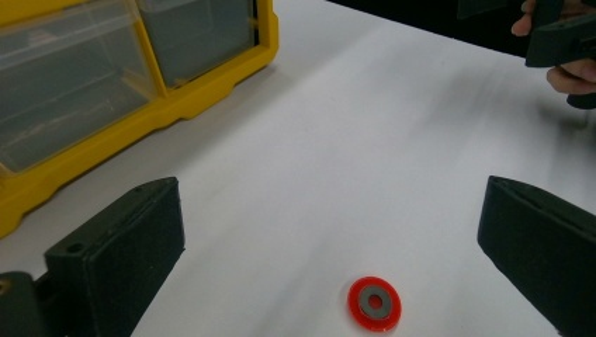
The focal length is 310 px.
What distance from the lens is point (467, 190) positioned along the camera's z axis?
22.8cm

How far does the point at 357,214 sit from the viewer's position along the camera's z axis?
211 mm

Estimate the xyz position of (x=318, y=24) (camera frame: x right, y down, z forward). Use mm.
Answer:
(27, -197, 414)

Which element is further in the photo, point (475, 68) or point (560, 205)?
point (475, 68)

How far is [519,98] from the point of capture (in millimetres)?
307

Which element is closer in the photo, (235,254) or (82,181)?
(235,254)

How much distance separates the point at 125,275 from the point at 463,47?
438 millimetres

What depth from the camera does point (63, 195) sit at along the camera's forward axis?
21.2 cm

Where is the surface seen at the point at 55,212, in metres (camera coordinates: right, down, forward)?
(-0.163, 0.030, 0.203)

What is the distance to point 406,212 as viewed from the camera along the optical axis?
8.38 inches

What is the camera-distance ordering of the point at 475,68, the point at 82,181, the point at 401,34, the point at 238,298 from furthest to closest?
the point at 401,34 → the point at 475,68 → the point at 82,181 → the point at 238,298

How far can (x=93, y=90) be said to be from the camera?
8.14 inches

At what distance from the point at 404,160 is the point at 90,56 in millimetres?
235

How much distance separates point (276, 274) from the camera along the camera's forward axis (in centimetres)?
18.1

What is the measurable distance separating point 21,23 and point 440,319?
271 millimetres

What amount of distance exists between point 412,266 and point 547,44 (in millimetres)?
149

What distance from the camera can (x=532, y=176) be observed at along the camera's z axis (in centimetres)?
23.9

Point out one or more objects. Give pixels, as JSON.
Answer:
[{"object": "ring", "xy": [376, 302]}]
